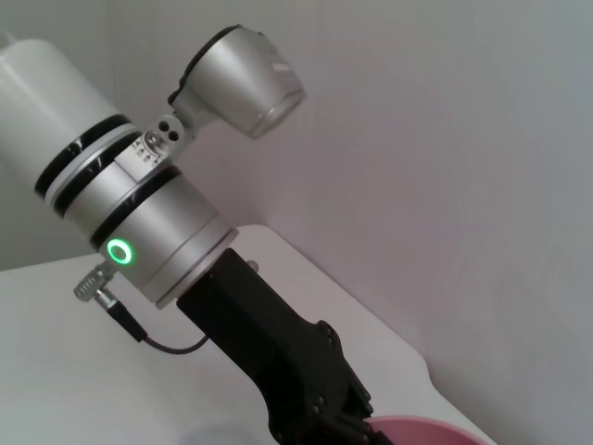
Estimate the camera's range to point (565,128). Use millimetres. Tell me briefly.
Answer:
The z-distance from the camera to point (565,128) is 436 mm.
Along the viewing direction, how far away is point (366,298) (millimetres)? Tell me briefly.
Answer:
The camera is separated from point (366,298) by 704 mm.
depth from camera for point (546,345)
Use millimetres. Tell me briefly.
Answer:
From the lens, point (546,345) is about 494 mm away.
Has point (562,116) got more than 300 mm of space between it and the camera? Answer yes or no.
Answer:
yes
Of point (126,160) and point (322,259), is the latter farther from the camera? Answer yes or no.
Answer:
yes
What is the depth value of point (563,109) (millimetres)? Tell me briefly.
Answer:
Measured from the camera, point (563,109) is 435 mm away.
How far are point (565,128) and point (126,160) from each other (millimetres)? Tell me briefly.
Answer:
Measured in 3D, the distance from point (565,128) to point (126,160) is 328 mm.
